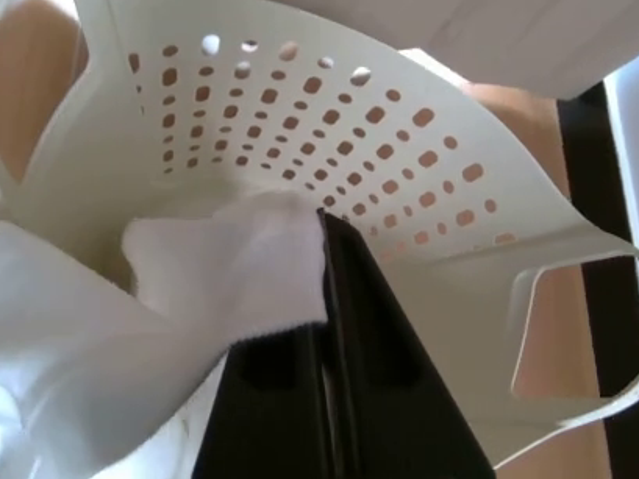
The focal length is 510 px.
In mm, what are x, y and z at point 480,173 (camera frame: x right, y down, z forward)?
(138, -57, 452)

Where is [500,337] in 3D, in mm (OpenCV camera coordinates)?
(143, 79, 412)

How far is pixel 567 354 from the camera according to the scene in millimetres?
791

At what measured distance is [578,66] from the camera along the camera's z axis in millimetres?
806

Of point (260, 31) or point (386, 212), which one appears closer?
point (260, 31)

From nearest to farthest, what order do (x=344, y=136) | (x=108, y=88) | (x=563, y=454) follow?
(x=108, y=88)
(x=344, y=136)
(x=563, y=454)

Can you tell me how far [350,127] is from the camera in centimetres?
48.9

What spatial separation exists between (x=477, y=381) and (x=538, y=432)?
0.070m

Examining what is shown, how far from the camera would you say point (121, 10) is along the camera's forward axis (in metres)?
0.346

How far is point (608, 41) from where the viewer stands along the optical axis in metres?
0.757

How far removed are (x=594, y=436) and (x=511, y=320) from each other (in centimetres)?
49.4

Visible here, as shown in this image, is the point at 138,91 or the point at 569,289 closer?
the point at 138,91

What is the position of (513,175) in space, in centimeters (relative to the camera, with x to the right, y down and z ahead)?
(16.0, -5.3, 43.5)

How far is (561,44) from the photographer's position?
766 millimetres

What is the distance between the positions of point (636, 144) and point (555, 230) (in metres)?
0.501

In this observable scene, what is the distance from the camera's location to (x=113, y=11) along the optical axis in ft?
1.125

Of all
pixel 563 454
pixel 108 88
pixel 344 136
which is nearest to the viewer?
pixel 108 88

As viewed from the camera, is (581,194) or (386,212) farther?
(581,194)

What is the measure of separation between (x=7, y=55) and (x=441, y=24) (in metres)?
0.583

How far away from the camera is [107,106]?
14.41 inches

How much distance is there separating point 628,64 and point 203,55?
2.346 ft

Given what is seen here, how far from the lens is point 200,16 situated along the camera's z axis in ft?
1.269

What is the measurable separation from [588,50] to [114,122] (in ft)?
2.297
